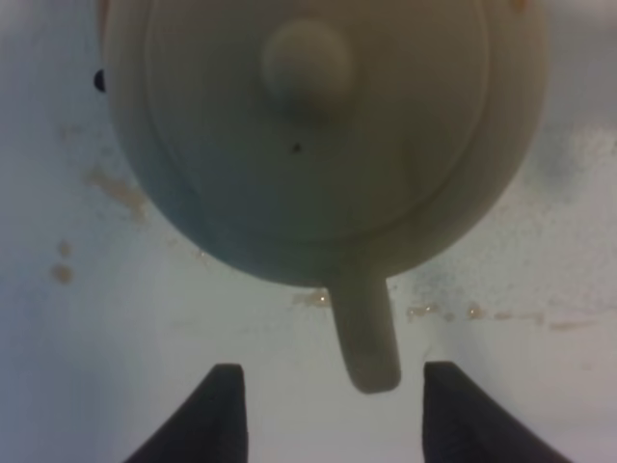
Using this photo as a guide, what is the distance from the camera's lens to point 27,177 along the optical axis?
0.17m

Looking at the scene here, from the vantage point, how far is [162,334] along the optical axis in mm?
190

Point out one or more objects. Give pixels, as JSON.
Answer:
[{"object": "teapot", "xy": [318, 144]}]

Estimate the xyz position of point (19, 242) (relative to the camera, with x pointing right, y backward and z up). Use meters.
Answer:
(-0.088, -0.181, -0.004)

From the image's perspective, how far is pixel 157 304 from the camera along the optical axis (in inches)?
7.31

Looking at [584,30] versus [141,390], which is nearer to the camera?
[584,30]

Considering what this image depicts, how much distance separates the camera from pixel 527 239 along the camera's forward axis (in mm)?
171

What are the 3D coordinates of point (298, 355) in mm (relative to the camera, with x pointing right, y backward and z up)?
(-3, -190, -41)

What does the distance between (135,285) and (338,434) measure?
84 mm

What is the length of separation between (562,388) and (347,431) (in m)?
0.07

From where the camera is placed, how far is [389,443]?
0.656 ft

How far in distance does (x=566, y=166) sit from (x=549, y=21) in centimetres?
3.9

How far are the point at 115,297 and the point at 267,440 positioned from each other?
71 mm

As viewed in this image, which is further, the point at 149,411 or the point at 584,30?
the point at 149,411

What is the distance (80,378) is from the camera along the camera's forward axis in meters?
0.20

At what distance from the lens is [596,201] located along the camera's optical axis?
0.544 feet

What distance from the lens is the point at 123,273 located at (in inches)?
7.18
